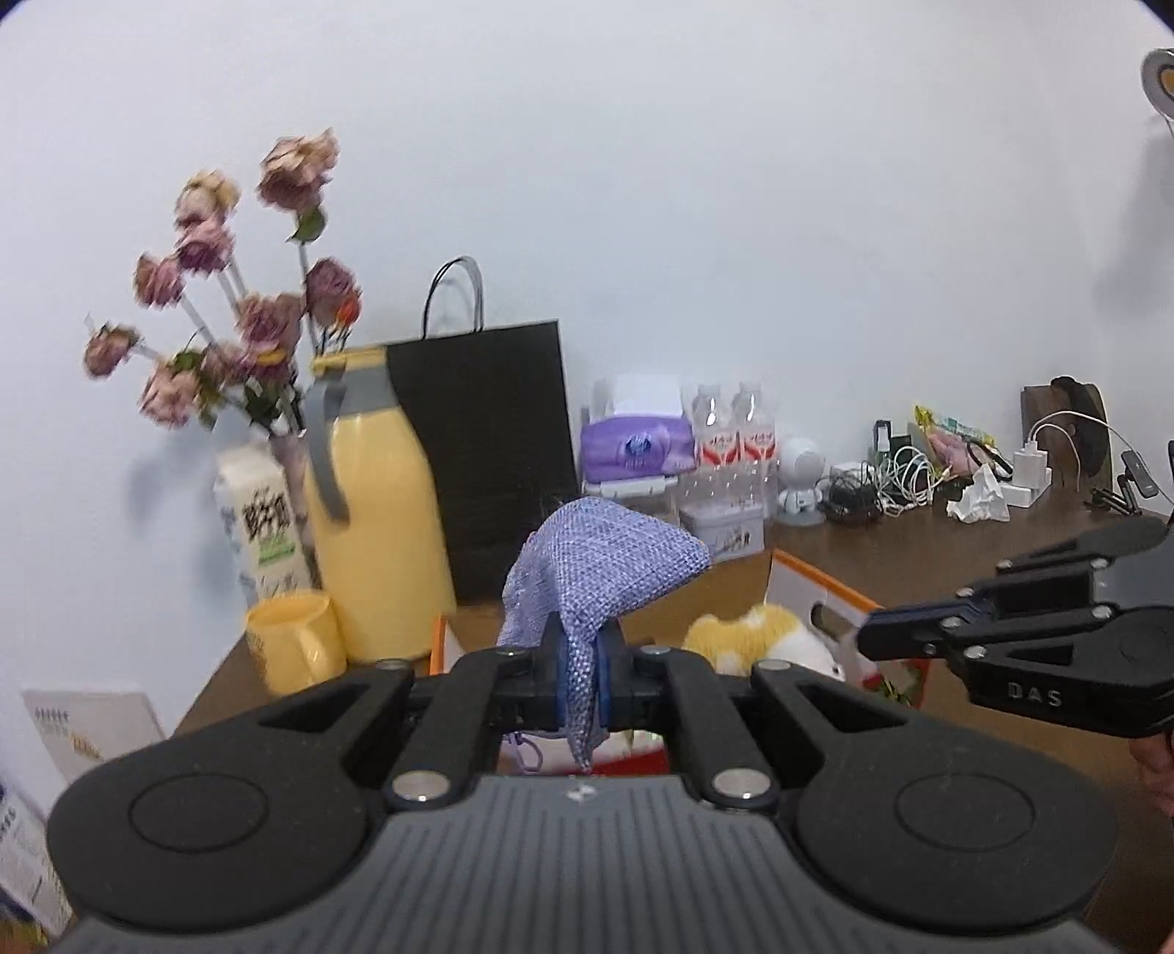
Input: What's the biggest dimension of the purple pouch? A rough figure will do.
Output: 14 centimeters
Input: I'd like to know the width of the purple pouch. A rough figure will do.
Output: 8 centimeters
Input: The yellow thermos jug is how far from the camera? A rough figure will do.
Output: 48 centimeters
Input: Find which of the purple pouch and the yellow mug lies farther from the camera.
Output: the purple pouch
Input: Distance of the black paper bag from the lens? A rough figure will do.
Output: 63 centimeters
